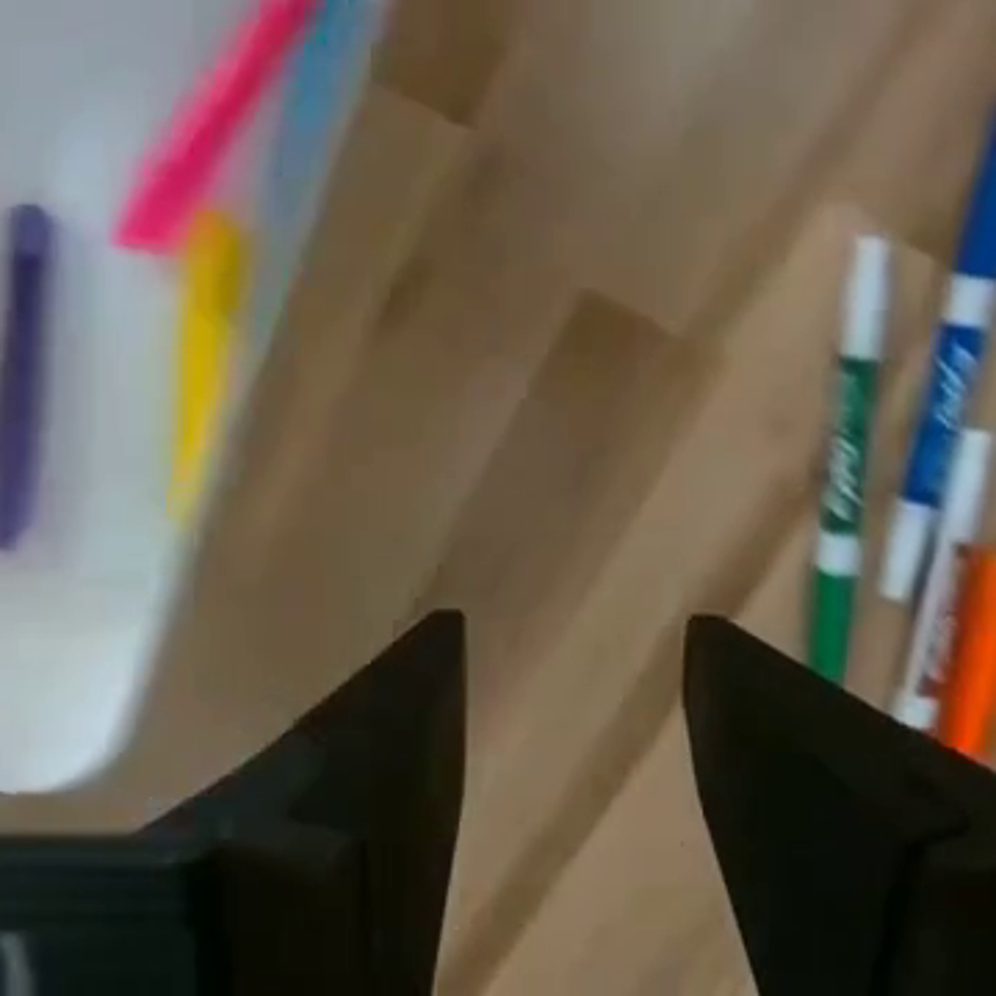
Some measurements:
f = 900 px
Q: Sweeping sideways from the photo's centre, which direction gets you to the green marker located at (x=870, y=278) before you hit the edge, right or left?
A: right
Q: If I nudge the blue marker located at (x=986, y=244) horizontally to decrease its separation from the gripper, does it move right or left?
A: left
